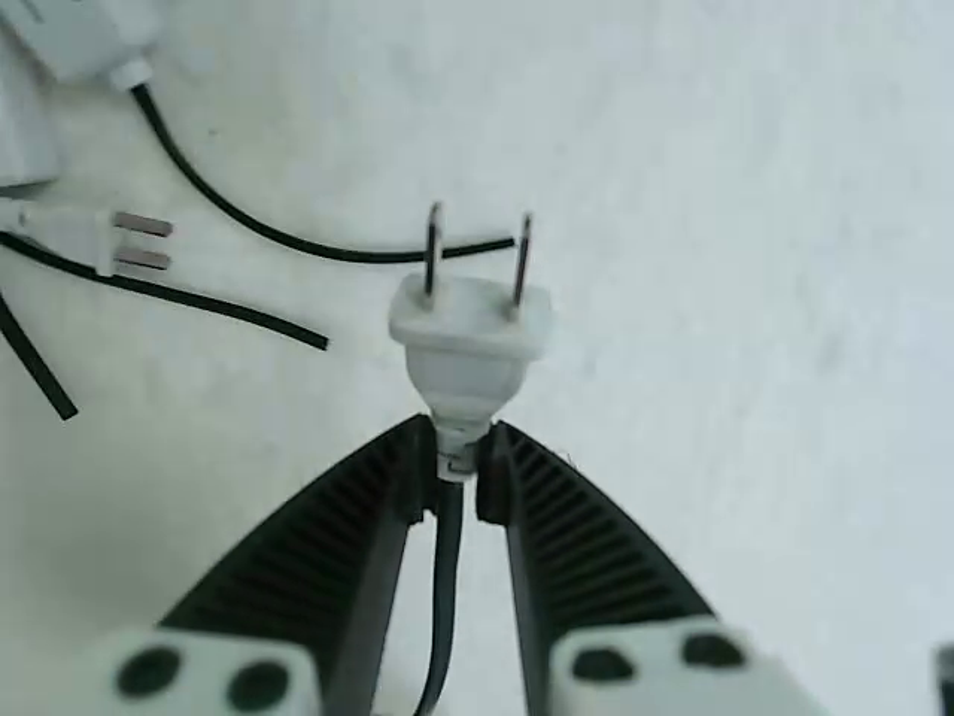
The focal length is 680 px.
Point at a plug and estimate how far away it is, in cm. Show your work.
Location: (91, 237)
Edge pixels: (81, 263), (88, 209)
Size in pixels = sqrt((88 - 81)^2 + (263 - 209)^2) = 54 px
Real size ≈ 1.7 cm
Distance = focal length * real size / size in pixels = 680 * 1.7 / 54 = 21.4 cm
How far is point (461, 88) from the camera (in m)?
0.195
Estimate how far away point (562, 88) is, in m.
0.195
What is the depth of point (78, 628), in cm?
25.4
